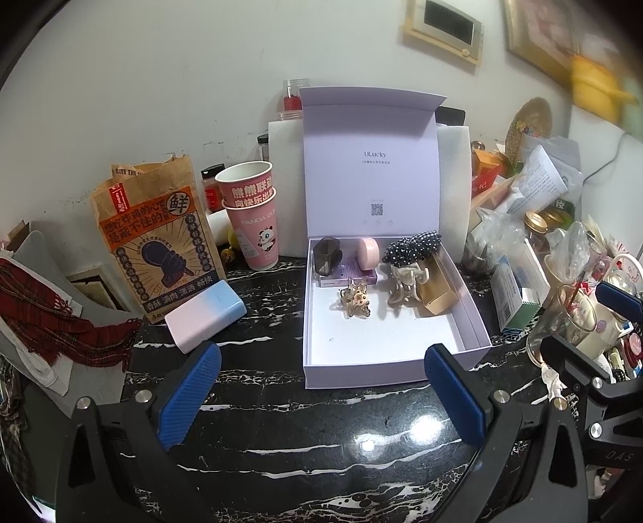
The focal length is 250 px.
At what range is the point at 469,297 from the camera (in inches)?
11.49

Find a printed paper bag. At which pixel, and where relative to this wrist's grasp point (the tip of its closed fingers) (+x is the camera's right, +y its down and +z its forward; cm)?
(154, 237), offset (-22.9, -8.2, 15.3)

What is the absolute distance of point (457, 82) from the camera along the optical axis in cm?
43.6

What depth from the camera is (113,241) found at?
241mm

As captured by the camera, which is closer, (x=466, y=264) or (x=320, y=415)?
(x=320, y=415)

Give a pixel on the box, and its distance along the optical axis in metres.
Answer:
(474, 317), 0.276 metres

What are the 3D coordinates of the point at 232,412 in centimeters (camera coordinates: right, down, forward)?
(-10.6, 16.9, 25.0)

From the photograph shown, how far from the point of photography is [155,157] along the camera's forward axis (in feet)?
1.583

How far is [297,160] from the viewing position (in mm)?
368

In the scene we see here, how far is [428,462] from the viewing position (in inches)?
7.51

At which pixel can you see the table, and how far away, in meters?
(321, 442), 0.223 meters

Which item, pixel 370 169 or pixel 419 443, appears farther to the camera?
pixel 370 169

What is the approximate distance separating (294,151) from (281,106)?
214 millimetres

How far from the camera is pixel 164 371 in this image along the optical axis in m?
0.285

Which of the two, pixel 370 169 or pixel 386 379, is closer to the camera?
pixel 386 379

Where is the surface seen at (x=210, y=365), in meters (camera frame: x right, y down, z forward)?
(-0.051, 0.043, 0.101)

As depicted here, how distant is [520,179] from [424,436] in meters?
0.546

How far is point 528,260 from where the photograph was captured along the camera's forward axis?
282 millimetres

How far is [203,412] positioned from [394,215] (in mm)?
402

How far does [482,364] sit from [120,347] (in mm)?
962
